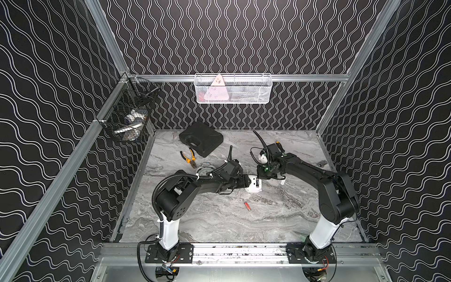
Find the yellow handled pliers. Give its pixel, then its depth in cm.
(192, 162), 105.5 cm
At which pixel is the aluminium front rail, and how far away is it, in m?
(205, 255), 0.770 m
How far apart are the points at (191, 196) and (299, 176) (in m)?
0.375
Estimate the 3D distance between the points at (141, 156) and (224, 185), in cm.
69.7
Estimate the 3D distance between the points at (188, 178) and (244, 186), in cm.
36.5
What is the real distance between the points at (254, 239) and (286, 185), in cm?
33.9
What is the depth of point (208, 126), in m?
1.231
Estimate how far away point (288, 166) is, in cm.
65.1
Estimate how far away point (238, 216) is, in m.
0.868
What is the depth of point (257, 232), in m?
0.821
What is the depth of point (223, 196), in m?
0.932
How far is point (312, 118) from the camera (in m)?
1.189
